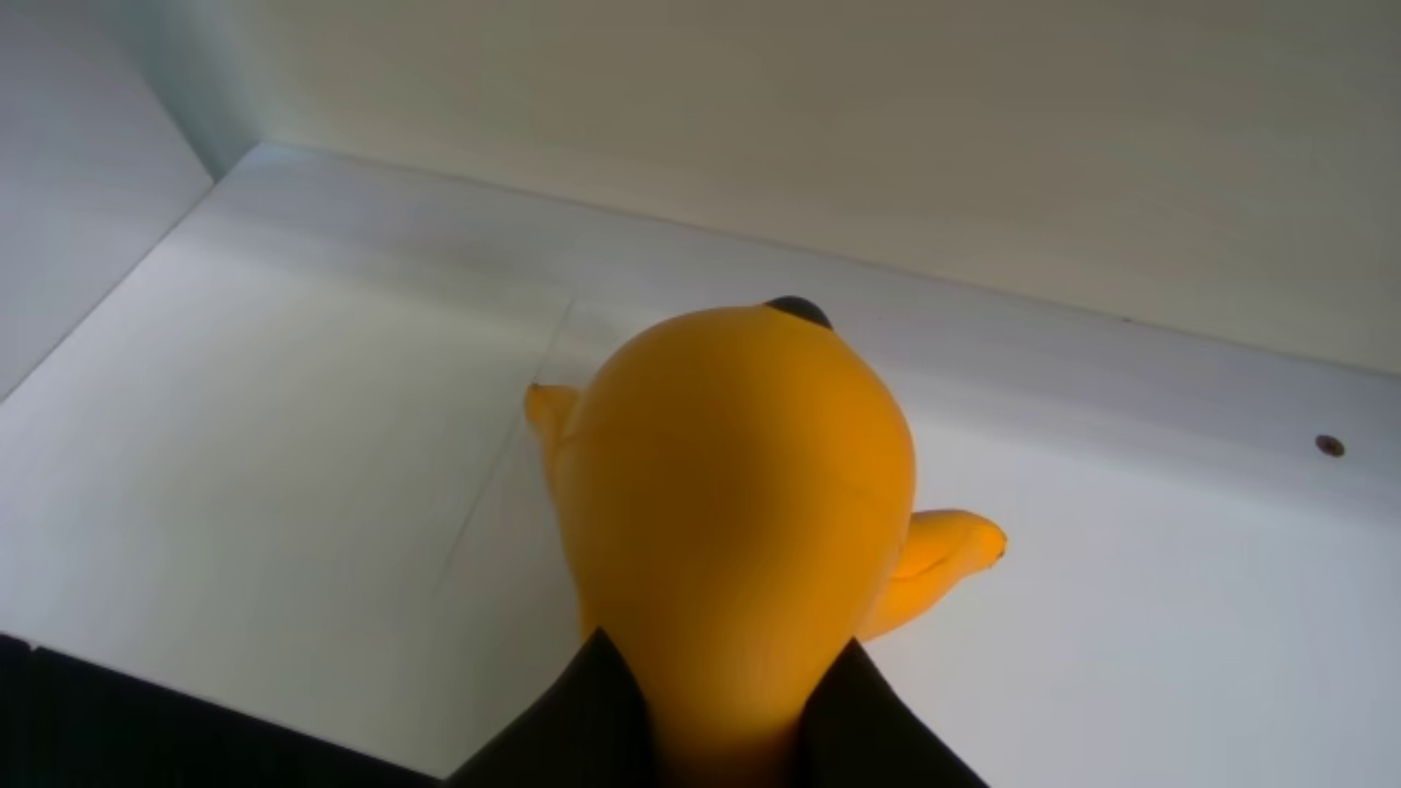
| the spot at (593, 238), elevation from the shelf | 0.0 cm |
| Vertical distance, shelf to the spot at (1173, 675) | 0.0 cm |
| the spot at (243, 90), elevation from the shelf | 2.9 cm |
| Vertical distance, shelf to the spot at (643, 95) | 5.5 cm |
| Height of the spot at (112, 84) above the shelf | 5.5 cm |
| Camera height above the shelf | 19.4 cm |
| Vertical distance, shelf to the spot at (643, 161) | 2.8 cm |
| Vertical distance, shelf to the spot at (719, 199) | 1.8 cm |
